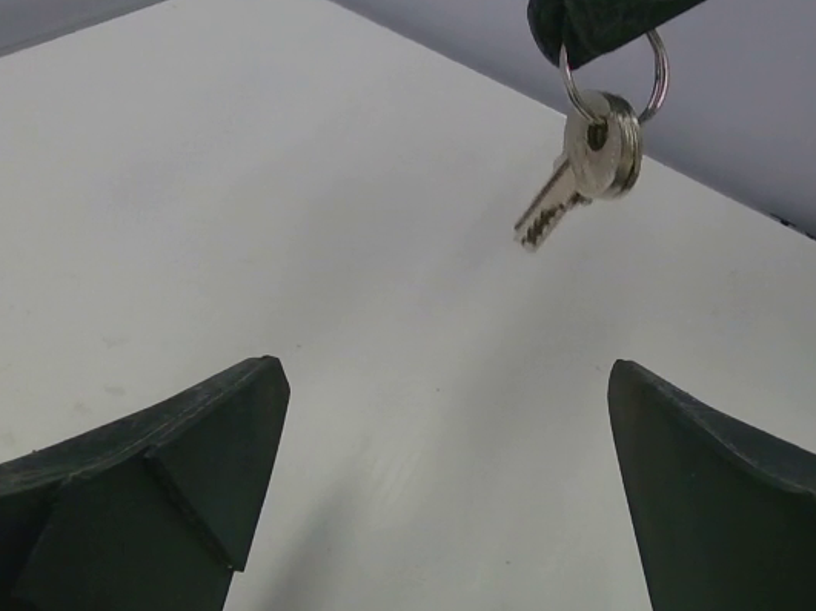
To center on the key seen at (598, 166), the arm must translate right.
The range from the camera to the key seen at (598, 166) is 11.1 cm.
